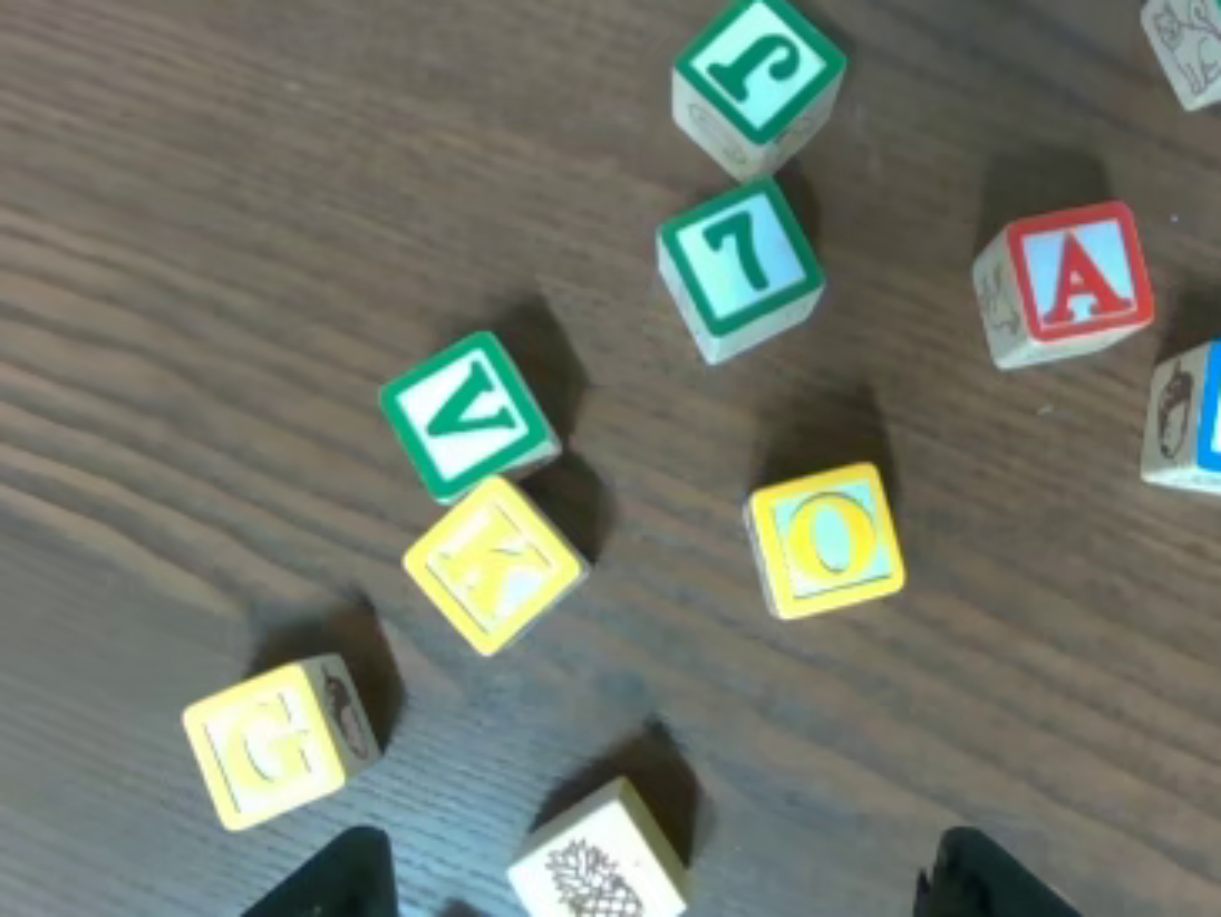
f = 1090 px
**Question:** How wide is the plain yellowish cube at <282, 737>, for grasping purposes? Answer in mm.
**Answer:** 38 millimeters

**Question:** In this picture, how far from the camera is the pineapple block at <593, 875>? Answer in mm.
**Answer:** That's 240 millimeters.

